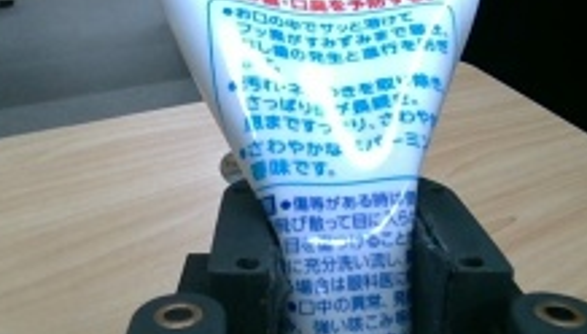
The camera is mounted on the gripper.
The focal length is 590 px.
The white toothpaste tube near (327, 98) lies at roughly 9.0 cm from the camera.
Between the spot at (550, 216) and the spot at (22, 52), the greater distance from the camera belongs to the spot at (22, 52).
The distance from the camera to the spot at (141, 130) is 36.4 cm.
The real-world distance between the white toothpaste tube near (327, 98) and the spot at (308, 4) is approximately 1.5 cm.
